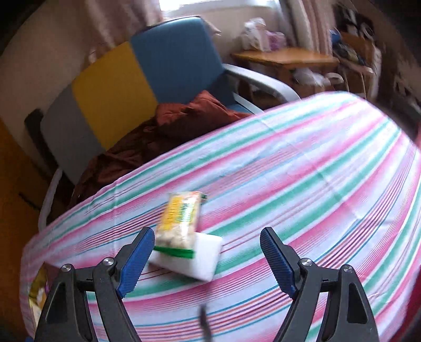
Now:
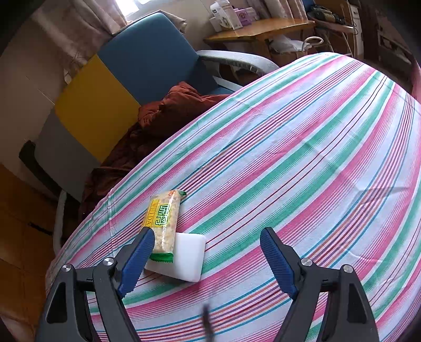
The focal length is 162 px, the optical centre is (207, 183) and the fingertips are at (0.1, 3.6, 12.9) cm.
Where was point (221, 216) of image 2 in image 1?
[240, 223]
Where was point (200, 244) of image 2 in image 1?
[218, 246]
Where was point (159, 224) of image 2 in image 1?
[182, 220]
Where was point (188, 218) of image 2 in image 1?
[207, 220]
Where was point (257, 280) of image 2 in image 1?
[267, 284]
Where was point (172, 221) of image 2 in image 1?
[194, 220]
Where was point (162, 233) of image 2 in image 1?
[184, 230]
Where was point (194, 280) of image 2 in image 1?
[206, 279]
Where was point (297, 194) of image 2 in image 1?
[307, 214]
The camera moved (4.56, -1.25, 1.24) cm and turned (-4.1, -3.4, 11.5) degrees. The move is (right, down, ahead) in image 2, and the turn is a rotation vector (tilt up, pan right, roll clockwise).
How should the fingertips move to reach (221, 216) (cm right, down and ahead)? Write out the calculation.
Same point in image 1: (240, 223)
Lens distortion: small
Without the rotation = (240, 223) rotated by (4.1, 3.4, -11.5) degrees = (256, 203)
Shift in x = 256 - 221 = 35 px
Pixels from centre = 256 - 207 = 49 px
Depth = (focal length * move right - pixels from centre * move ahead) / shift = (162 * 4.56 - 49 * 1.24) / 35 = (738.72 - 60.76) / 35 = 677.96 / 35 = 19.4 cm
Right of the camera = (x - centre x) * depth / focal length = (221 - 207) * 19.4 / 162 = 1.7 cm
Down from the camera = (y - centre y) * depth / focal length = (216 - 183) * 19.4 / 162 = 4.0 cm
From the fingertips = (right, down, depth) - fingertips = (1.7, 4.0, 19.4) - (0.1, 3.6, 12.9) = (1.6, 0.4, 6.5) cm
Between the fingers? no
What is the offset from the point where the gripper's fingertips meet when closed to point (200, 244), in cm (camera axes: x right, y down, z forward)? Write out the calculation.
Same point in image 1: (218, 246)
Lens distortion: small
Without the rotation = (218, 246) rotated by (4.1, 3.4, -11.5) degrees = (238, 229)
Shift in x = 238 - 200 = 38 px
Pixels from centre = 238 - 207 = 31 px
Depth = (focal length * move right - pixels from centre * move ahead) / shift = (162 * 4.56 - 31 * 1.24) / 38 = (738.72 - 38.44) / 38 = 700.28 / 38 = 18.4 cm
Right of the camera ~ -0.8 cm
Down from the camera ~ 7.3 cm
From the fingertips = (right, down, depth) - fingertips = (-0.8, 7.3, 18.4) - (0.1, 3.6, 12.9) = (-0.9, 3.7, 5.5) cm
Between the fingers? no
